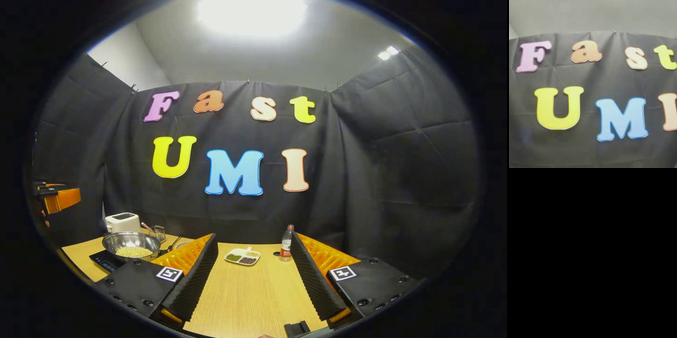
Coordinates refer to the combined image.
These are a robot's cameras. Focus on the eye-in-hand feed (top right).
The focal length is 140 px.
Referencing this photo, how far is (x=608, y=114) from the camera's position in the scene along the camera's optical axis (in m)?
0.985

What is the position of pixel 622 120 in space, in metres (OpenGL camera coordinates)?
(0.218, -0.292, -0.977)

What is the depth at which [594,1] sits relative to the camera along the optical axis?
6.893 ft

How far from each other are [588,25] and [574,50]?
1.769 meters

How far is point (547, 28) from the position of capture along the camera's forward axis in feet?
8.715

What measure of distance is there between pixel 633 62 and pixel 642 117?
20.96 inches

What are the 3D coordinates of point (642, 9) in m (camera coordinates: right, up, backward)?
(0.974, 1.596, -2.211)

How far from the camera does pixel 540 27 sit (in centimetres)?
260.0

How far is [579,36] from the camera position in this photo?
132.5 cm

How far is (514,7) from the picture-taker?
197.3 cm

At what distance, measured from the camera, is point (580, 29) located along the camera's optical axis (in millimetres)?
2746

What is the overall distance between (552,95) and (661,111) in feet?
2.838

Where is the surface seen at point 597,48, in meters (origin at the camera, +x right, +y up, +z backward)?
(0.048, 0.365, -1.250)

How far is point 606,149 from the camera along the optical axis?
88.8 centimetres

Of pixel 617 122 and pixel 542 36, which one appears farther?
pixel 542 36

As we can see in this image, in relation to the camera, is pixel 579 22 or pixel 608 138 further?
pixel 579 22

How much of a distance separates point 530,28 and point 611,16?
164.3 centimetres

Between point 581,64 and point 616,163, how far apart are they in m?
0.900

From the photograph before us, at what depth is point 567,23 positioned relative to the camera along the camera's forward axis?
2.589 metres

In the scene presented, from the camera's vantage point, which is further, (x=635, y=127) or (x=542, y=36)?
(x=542, y=36)

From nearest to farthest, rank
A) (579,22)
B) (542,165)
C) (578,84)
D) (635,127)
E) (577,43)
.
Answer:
(542,165), (635,127), (578,84), (577,43), (579,22)

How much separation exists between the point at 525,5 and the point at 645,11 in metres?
2.161

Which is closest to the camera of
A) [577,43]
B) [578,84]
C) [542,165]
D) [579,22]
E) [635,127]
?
[542,165]
